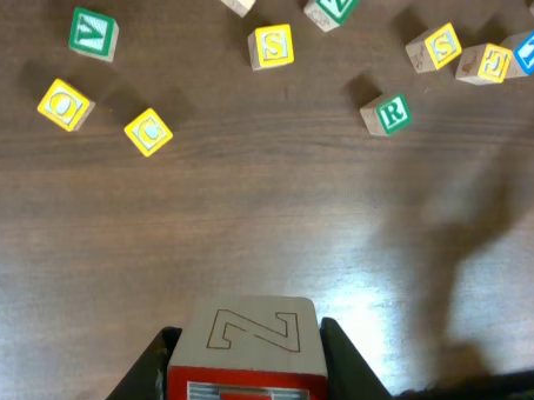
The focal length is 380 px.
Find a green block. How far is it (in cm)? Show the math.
Pixel: (94, 30)
Edge pixels: (72, 28), (115, 40)
Size in pixels = √((115 − 72)² + (40 − 28)²) = 45 px
True size ≈ 3.3 cm
Depth = focal length × true size / size in pixels = 380 × 3.3 / 45 = 27.9 cm
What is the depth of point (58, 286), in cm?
36.9
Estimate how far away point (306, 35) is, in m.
0.357
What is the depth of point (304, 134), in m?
0.379
